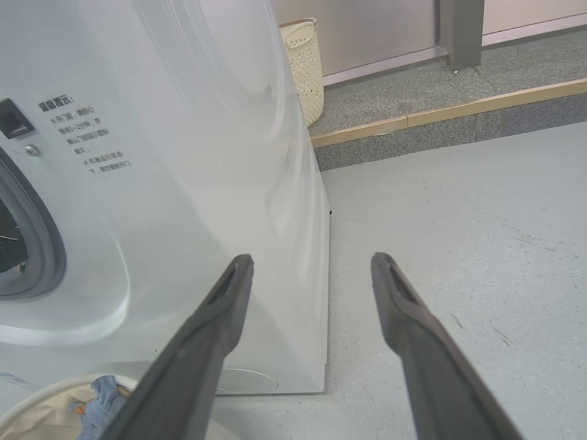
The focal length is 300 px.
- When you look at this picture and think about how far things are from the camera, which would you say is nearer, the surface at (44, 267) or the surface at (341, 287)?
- The surface at (44, 267).
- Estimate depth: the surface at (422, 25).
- 99.0 cm.
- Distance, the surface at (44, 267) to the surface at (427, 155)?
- 88.4 cm.
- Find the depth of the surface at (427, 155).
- 86.5 cm.
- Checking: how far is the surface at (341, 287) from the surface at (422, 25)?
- 95.2 cm.
